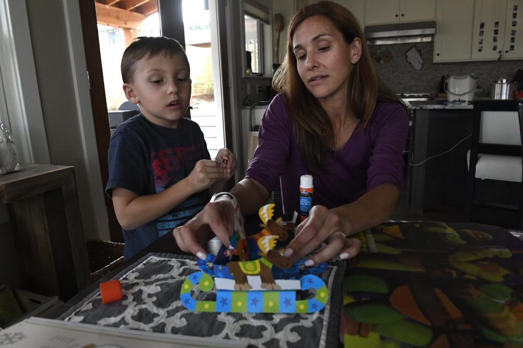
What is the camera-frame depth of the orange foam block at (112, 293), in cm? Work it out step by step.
Edges: (100, 294), (122, 288)
Actual size across the view ~ 3.4 cm
Size in the image = sqrt((122 - 100)**2 + (294 - 288)**2) = 23 px
Focal length ~ 360 px
Distance = focal length * actual size / size in the image = 360 * 3.4 / 23 = 53.2 cm
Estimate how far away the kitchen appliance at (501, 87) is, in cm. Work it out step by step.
Edges: (490, 89), (516, 89)
Actual size across the view ~ 22.5 cm
Size in the image = 516 - 490 = 26 px
Distance = focal length * actual size / size in the image = 360 * 22.5 / 26 = 311.5 cm
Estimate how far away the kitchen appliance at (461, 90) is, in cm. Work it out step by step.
Edges: (444, 87), (476, 87)
Actual size across the view ~ 27.8 cm
Size in the image = 476 - 444 = 32 px
Distance = focal length * actual size / size in the image = 360 * 27.8 / 32 = 312.8 cm
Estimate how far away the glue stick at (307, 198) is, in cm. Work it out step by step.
Edges: (305, 174), (305, 218)
Actual size across the view ~ 10.2 cm
Size in the image = 218 - 174 = 44 px
Distance = focal length * actual size / size in the image = 360 * 10.2 / 44 = 83.5 cm
